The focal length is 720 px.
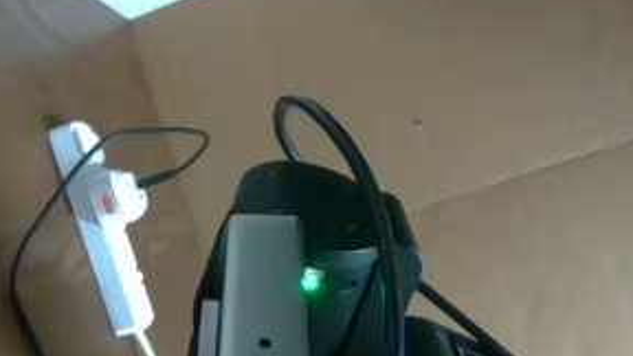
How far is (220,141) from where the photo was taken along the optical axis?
1061 mm

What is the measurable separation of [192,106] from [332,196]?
0.823 metres

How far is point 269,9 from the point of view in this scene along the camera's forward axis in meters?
1.053

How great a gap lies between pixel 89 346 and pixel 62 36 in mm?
369

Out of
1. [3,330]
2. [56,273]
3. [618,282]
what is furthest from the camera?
[618,282]

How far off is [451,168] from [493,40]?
0.182 m

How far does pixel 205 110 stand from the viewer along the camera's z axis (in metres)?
1.064

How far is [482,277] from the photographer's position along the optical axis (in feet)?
3.347

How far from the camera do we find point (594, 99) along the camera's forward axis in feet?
3.285

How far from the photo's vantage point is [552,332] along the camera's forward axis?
1009 mm

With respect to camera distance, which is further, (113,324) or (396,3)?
(396,3)

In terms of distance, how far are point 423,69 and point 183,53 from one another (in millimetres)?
350

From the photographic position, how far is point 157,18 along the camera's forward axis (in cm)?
107.3

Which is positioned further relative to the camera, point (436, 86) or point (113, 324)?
point (436, 86)

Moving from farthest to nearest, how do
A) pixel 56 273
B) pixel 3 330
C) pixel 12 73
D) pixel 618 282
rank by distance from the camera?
pixel 618 282
pixel 12 73
pixel 56 273
pixel 3 330

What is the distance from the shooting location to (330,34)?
3.415ft

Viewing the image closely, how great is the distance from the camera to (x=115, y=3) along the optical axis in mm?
1006

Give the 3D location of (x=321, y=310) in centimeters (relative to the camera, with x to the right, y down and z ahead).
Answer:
(0.2, 4.7, 24.8)

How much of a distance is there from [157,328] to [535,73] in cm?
61.2

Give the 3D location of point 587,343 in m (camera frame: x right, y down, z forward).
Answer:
(0.376, 0.232, 1.004)

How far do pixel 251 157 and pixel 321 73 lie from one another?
0.158 meters

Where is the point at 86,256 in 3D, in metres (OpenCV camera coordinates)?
(-0.215, 0.073, 0.652)
